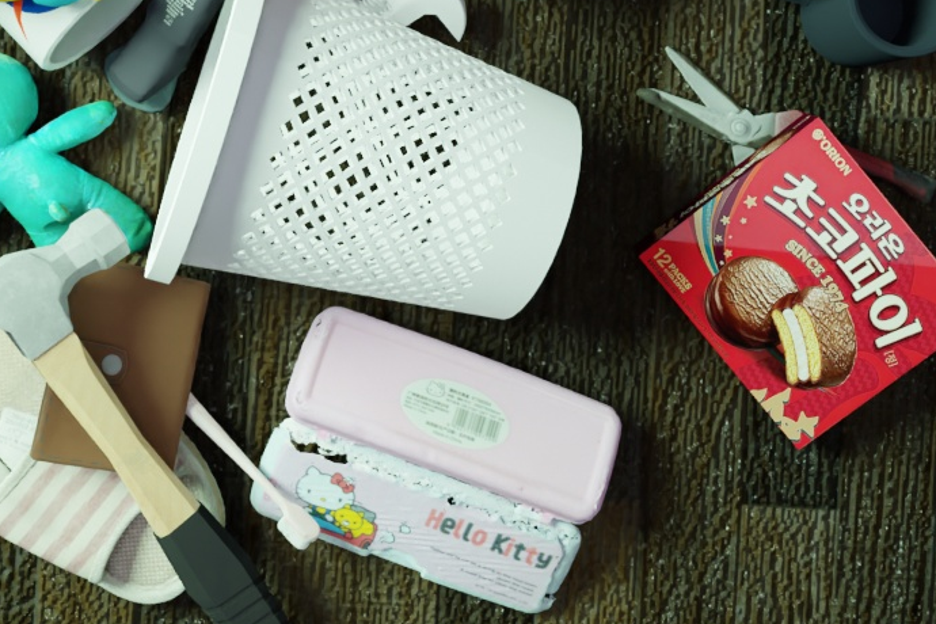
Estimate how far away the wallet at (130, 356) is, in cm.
73.6
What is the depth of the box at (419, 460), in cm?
75.1
